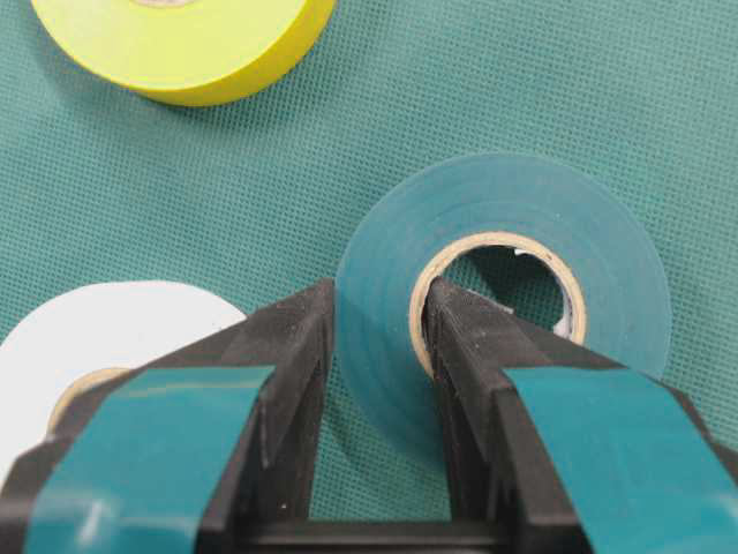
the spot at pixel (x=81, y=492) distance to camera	68 millimetres
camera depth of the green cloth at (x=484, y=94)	171 millimetres
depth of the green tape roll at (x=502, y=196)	150 millimetres
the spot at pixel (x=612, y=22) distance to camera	166 millimetres
